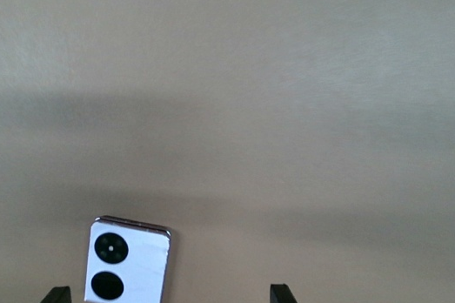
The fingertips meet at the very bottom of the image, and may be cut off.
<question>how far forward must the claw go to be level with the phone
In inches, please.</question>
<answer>5.4</answer>
